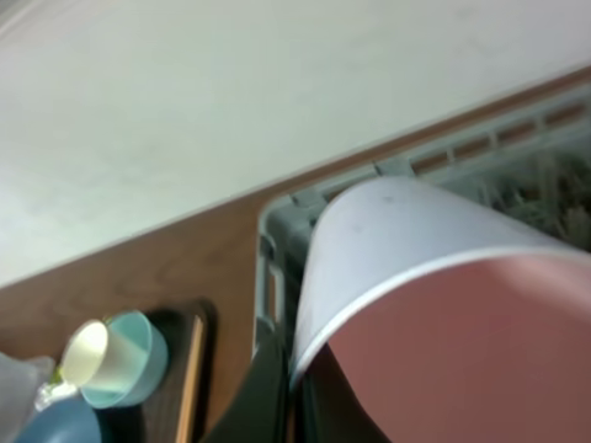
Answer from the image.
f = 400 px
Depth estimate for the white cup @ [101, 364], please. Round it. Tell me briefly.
Somewhere near 46 cm.
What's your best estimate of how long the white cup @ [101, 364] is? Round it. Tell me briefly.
It measures roughly 10 cm.
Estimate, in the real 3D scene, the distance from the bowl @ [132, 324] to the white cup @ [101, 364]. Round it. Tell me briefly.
Close to 8 cm.
